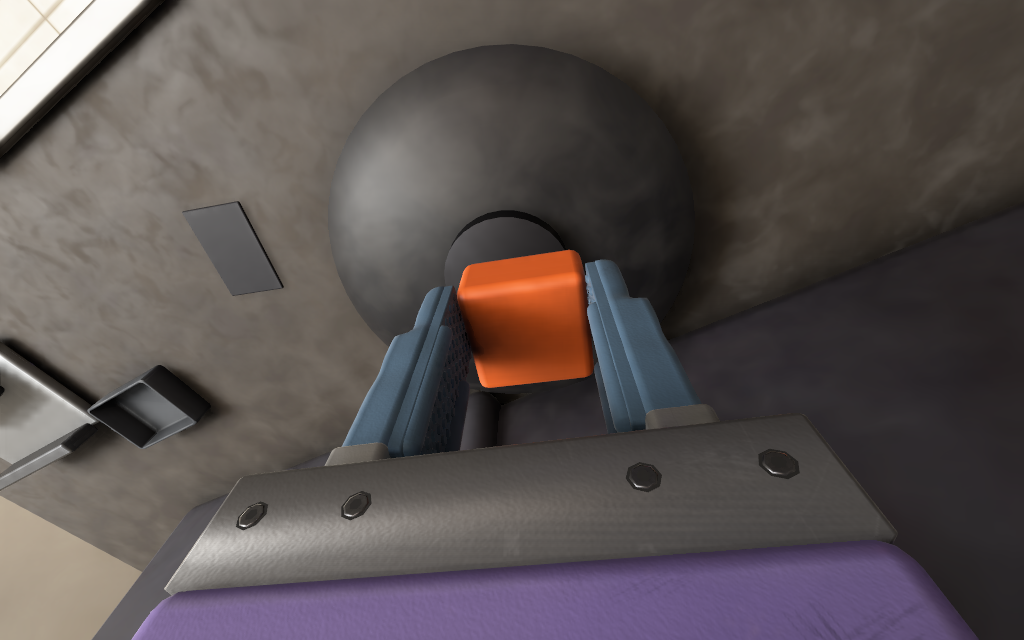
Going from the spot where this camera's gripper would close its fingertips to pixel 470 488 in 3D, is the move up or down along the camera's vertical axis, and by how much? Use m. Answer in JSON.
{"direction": "down", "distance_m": 0.030}

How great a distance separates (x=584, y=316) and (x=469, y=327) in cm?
4.1

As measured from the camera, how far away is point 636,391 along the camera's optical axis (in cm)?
8.6

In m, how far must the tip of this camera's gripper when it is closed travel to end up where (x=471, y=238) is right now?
0.14

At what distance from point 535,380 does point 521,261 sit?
0.153 feet

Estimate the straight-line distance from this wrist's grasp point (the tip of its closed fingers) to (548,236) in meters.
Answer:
0.13

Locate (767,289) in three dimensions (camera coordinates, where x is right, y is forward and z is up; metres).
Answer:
(0.237, 0.385, 0.028)

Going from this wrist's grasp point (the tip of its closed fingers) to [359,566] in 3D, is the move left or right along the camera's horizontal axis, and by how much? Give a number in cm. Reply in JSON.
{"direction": "left", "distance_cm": 2.5}

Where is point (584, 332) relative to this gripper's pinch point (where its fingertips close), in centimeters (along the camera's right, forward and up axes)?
(2.1, -0.3, -0.9)

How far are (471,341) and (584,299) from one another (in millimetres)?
44

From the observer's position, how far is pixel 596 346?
10.5cm

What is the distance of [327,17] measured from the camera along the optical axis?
286 millimetres

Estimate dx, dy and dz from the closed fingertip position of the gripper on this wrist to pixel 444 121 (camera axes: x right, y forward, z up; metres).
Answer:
(-0.046, 0.102, 0.117)

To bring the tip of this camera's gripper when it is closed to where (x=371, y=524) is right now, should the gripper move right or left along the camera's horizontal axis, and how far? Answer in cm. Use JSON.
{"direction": "left", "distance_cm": 2.5}

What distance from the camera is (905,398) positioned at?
251 mm

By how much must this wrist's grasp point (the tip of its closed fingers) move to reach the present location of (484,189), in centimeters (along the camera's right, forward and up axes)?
(-2.3, 12.3, 8.2)

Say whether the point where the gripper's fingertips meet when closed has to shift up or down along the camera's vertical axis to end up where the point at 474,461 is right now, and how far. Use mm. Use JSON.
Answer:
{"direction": "down", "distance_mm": 27}

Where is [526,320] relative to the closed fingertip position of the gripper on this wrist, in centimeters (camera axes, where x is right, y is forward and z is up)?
(0.0, -0.6, -0.5)

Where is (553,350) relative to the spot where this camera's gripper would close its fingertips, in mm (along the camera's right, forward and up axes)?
(11, 1, -16)

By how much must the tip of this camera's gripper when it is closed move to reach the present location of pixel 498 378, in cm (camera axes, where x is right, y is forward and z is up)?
(-1.0, 0.9, -2.8)
